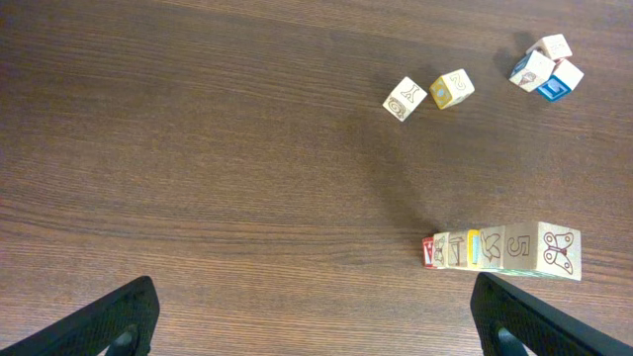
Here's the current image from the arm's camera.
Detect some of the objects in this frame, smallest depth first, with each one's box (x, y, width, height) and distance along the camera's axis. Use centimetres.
1. wooden toy block: [502, 222, 80, 59]; 19.2 cm
2. wooden toy block: [478, 225, 27, 44]; 23.1 cm
3. wooden toy block: [467, 229, 14, 41]; 25.1 cm
4. wooden toy block: [447, 230, 22, 38]; 26.2 cm
5. wooden toy block: [432, 232, 18, 36]; 28.9 cm
6. wooden toy block: [422, 236, 12, 32]; 32.6 cm
7. wooden toy block: [383, 77, 44, 45]; 34.4 cm
8. wooden toy block: [430, 69, 45, 41]; 35.4 cm
9. wooden toy block: [537, 59, 48, 43]; 37.7 cm
10. wooden toy block: [509, 50, 46, 42]; 37.7 cm
11. wooden toy block: [526, 34, 47, 27]; 38.8 cm

